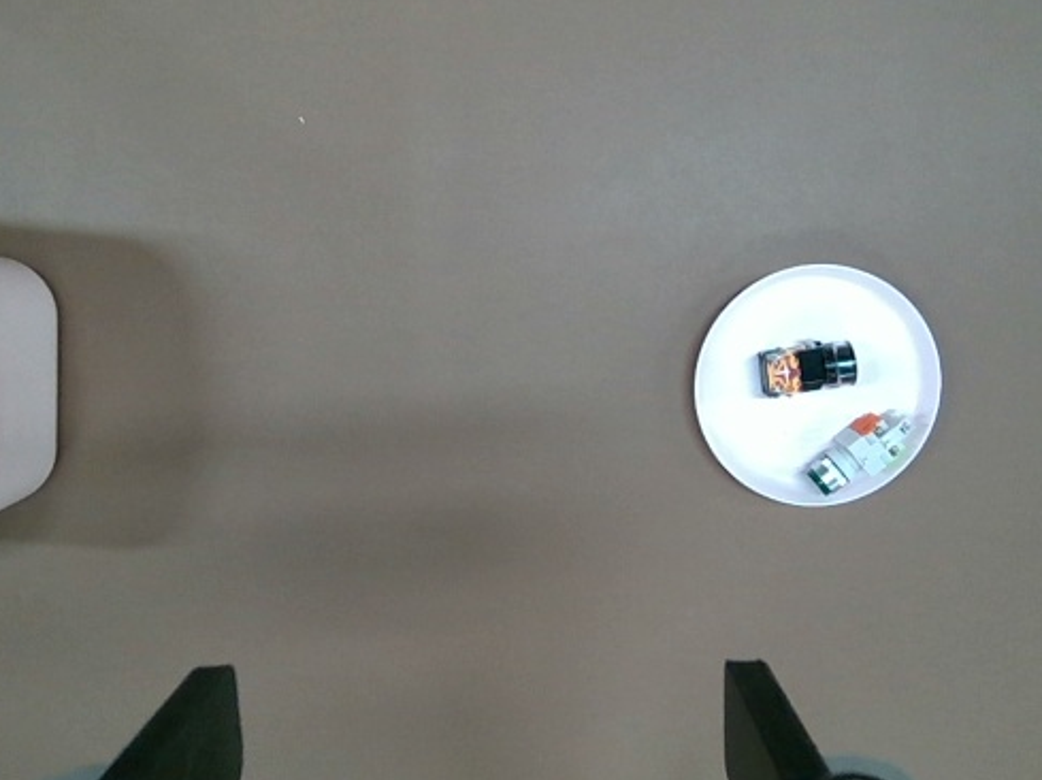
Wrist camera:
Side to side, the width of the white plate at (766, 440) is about 18.5 centimeters.
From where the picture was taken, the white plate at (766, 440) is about 64.2 centimeters away.
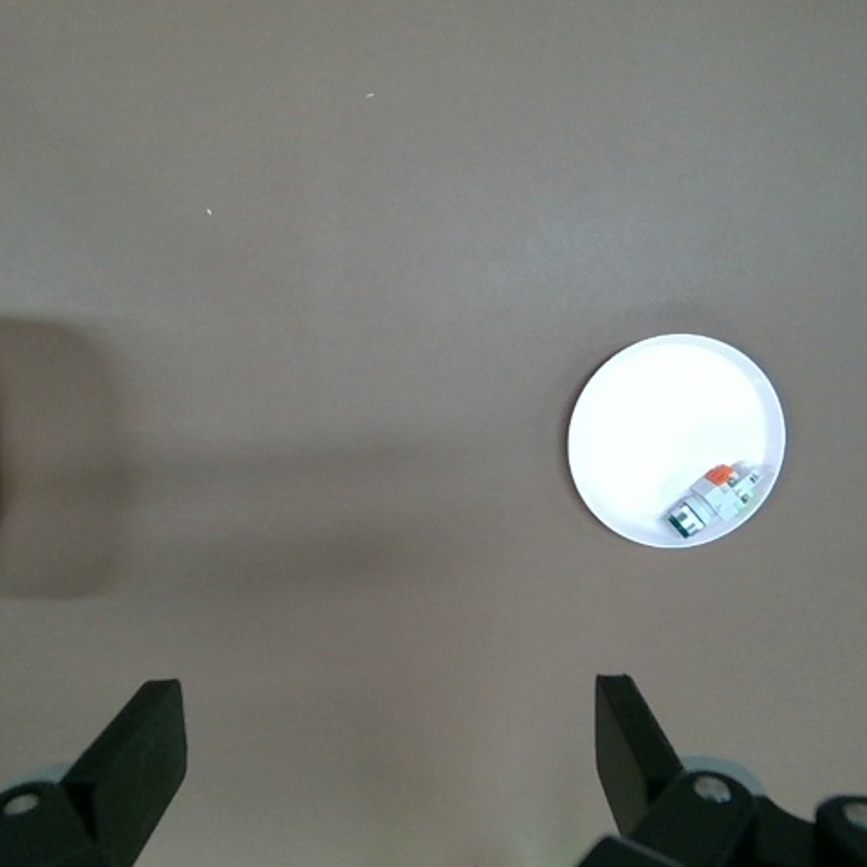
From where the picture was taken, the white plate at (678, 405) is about 60.5 centimeters away.
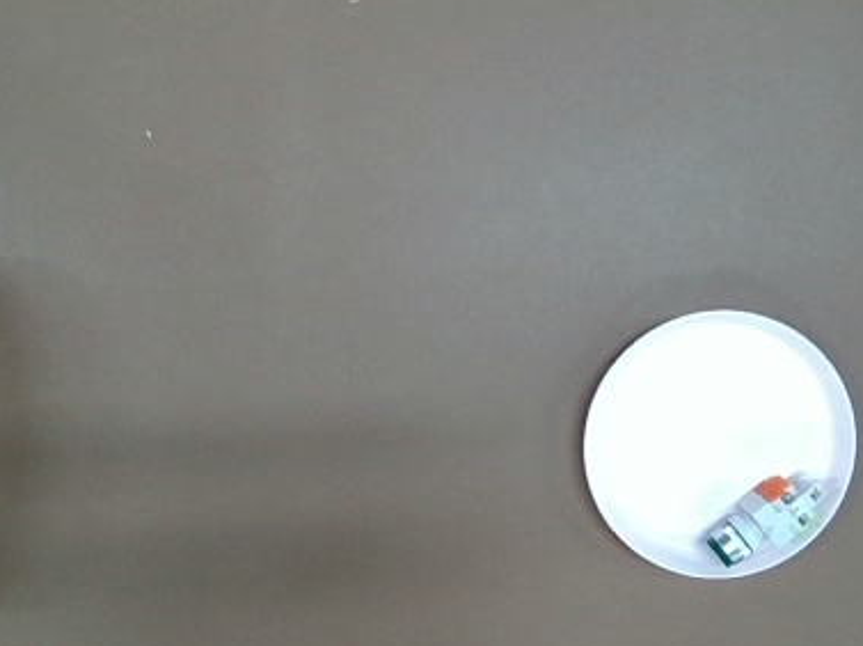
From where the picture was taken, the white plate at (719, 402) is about 61.2 centimeters away.
